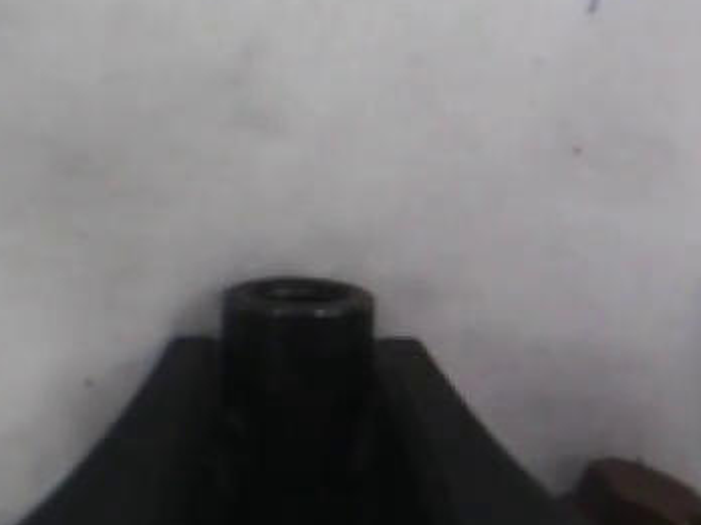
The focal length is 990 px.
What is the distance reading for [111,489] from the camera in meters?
0.084

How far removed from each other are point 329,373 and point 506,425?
3.5 cm

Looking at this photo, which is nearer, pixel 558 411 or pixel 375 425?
pixel 375 425

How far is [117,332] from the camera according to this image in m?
0.122

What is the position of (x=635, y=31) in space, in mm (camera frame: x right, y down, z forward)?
(37, -30, 126)

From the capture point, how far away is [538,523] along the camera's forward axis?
0.269 ft

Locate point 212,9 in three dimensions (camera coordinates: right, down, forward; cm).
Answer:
(-1.7, -3.1, 11.7)

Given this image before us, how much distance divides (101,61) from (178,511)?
2.23 inches

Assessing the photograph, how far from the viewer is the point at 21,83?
0.377 ft

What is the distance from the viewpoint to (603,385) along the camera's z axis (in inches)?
5.27

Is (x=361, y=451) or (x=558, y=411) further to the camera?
(x=558, y=411)

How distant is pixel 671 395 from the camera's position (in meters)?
0.136

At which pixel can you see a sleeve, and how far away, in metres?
(299, 473), 0.108 metres

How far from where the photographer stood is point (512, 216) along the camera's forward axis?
0.420ft

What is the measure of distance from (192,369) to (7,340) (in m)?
0.029

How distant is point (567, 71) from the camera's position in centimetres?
12.6

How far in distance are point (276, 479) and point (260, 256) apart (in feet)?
0.093
